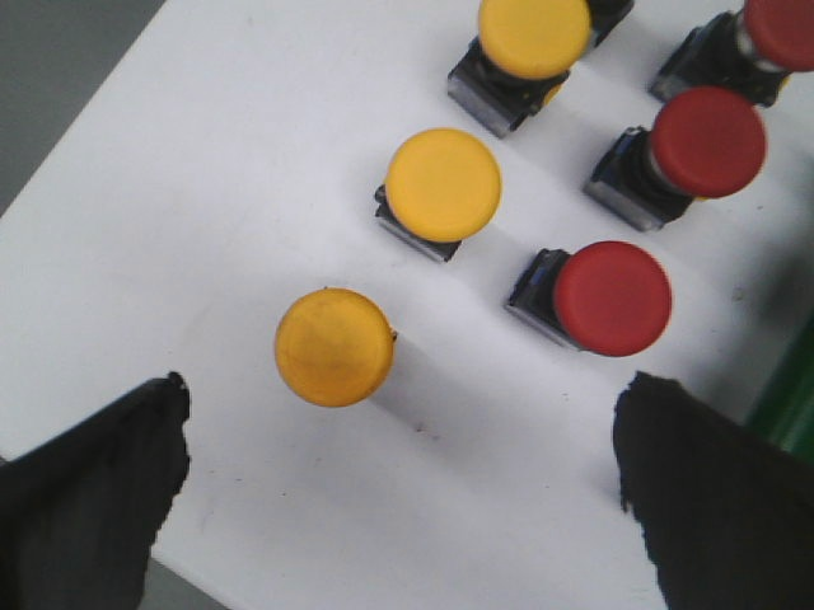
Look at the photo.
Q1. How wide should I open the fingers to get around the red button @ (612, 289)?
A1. I'd estimate 3.8 cm.

